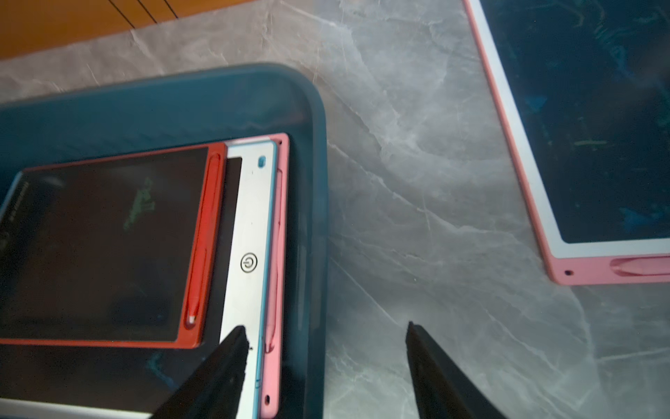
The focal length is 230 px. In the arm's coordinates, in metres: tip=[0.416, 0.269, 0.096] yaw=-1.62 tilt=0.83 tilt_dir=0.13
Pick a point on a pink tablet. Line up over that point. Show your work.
Pink tablet: pixel (270, 376)
Spot straight below the gripper: (350, 321)
Gap right in the image ≈ -0.047 m
Gap up in the image ≈ -0.027 m
Image right, in the arm's axes = (cos(yaw), sin(yaw)) = (cos(-1.62), sin(-1.62)) = (-0.049, -0.999)
Image up, in the arm's axes = (-sin(yaw), cos(yaw)) = (0.999, -0.049)
Move = gap right · image right + gap up · image up = -0.047 · (-0.049, -0.999) + (-0.027) · (0.999, -0.049) = (-0.025, 0.048) m
Target = tip + move = (0.416, 0.269) + (-0.025, 0.048) = (0.391, 0.317) m
Distance to move = √((-0.025)² + 0.048²) = 0.054 m
Already lined up (within 0.02 m)? 0.054 ≥ 0.02, so no
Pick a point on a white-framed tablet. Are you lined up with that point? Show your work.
White-framed tablet: pixel (582, 258)
Spot straight below the gripper: (350, 321)
Gap right in the image ≈ 0.153 m
Gap up in the image ≈ 0.039 m
Image right, in the arm's axes = (cos(yaw), sin(yaw)) = (cos(-1.62), sin(-1.62)) = (-0.049, -0.999)
Image up, in the arm's axes = (-sin(yaw), cos(yaw)) = (0.999, -0.049)
Move = gap right · image right + gap up · image up = 0.153 · (-0.049, -0.999) + 0.039 · (0.999, -0.049) = (0.031, -0.155) m
Target = tip + move = (0.416, 0.269) + (0.031, -0.155) = (0.447, 0.114) m
Distance to move = √(0.031² + (-0.155)²) = 0.158 m
Lined up (within 0.02 m)? 0.158 ≥ 0.02, so no
